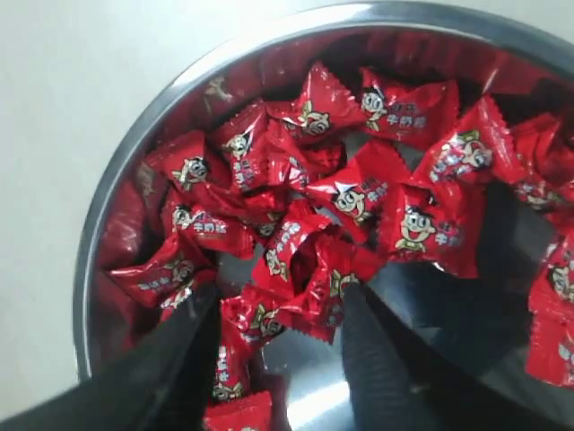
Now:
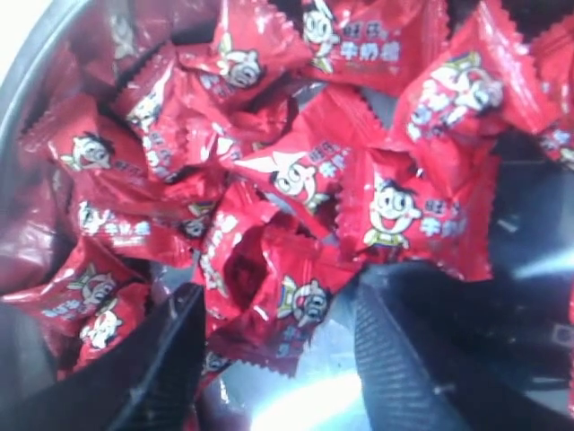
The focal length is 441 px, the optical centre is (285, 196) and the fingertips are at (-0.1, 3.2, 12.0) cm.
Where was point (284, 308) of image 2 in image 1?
[334, 291]
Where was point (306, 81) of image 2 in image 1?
[356, 134]
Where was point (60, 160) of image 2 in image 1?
[170, 174]
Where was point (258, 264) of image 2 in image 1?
[310, 260]
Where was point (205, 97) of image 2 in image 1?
[288, 140]
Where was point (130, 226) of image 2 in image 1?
[213, 225]
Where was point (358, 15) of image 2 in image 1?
[401, 98]
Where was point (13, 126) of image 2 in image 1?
[142, 147]
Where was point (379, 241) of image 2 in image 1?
[406, 246]
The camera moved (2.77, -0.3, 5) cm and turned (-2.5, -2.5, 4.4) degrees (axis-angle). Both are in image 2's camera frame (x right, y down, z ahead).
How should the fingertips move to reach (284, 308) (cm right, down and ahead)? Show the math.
In image 1: (334, 291)
Lens distortion: small
With the camera's turn undone = (334, 291) rotated by (2.5, 2.5, -4.4) degrees = (359, 267)
Disparity in x = 359 - 284 = 75 px
Pixels from centre = 359 - 285 = 74 px
Depth = (focal length * move right - pixels from centre * move ahead) / disparity = (441 * 2.77 - 74 * 5) / 75 = (1221.57 - 370) / 75 = 851.57 / 75 = 11.4 cm
Right of the camera = (x - centre x) * depth / focal length = (284 - 285) * 11.4 / 441 = 0.0 cm
Down from the camera = (y - centre y) * depth / focal length = (308 - 196) * 11.4 / 441 = 2.9 cm
From the fingertips = (right, down, depth) - fingertips = (0.0, 2.9, 11.4) - (-0.1, 3.2, 12.0) = (0.1, -0.3, -0.6) cm
Between the fingers? yes
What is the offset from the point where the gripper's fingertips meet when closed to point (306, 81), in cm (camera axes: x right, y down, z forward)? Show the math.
In image 1: (356, 134)
Lens distortion: small
With the camera's turn undone = (356, 134) rotated by (2.5, 2.5, -4.4) degrees = (371, 108)
Disparity in x = 371 - 306 = 65 px
Pixels from centre = 371 - 285 = 86 px
Depth = (focal length * move right - pixels from centre * move ahead) / disparity = (441 * 2.77 - 86 * 5) / 65 = (1221.57 - 430) / 65 = 791.57 / 65 = 12.2 cm
Right of the camera = (x - centre x) * depth / focal length = (306 - 285) * 12.2 / 441 = 0.6 cm
Down from the camera = (y - centre y) * depth / focal length = (81 - 196) * 12.2 / 441 = -3.2 cm
From the fingertips = (right, down, depth) - fingertips = (0.6, -3.2, 12.2) - (-0.1, 3.2, 12.0) = (0.7, -6.4, 0.2) cm
Between the fingers? no
